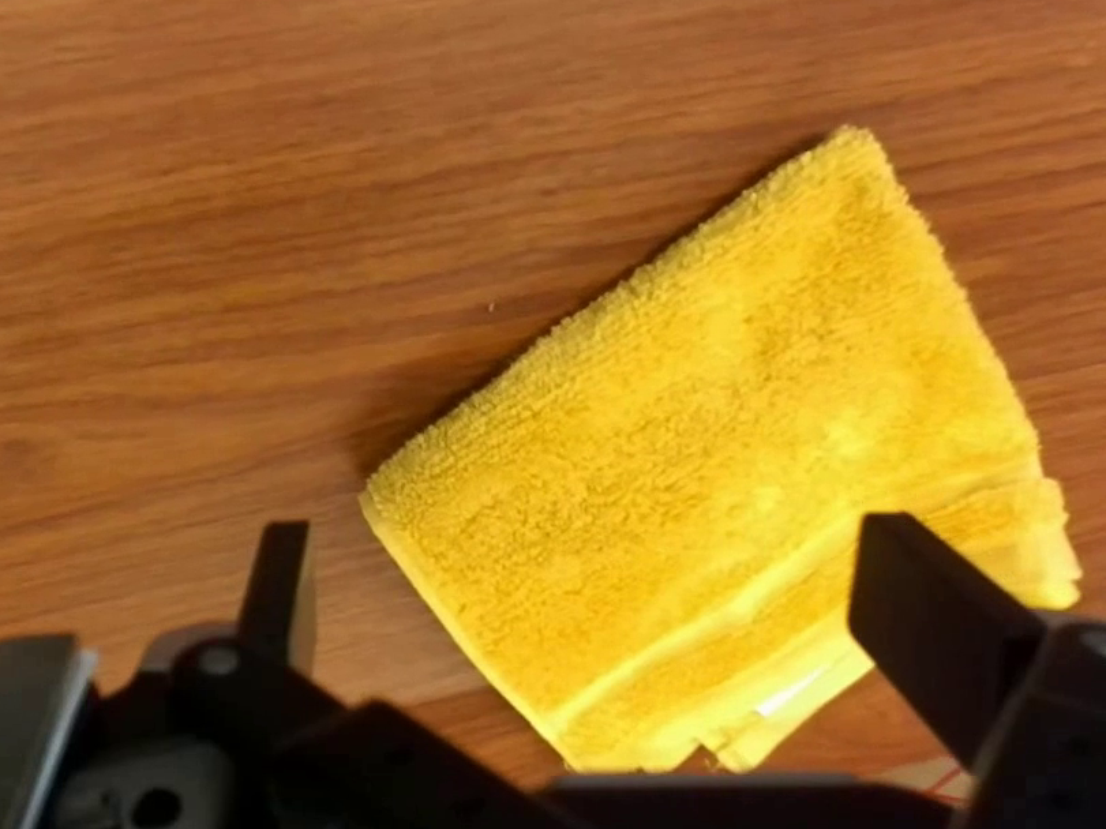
Input: Teleop here, how wide is the towel located at (x=674, y=450) so I can set the jaws? Measure in centimeters.
Output: 18.8 centimetres.
Input: Camera-to-towel located at (x=674, y=450) range? Measure in centimeters.
Output: 31.1 centimetres.
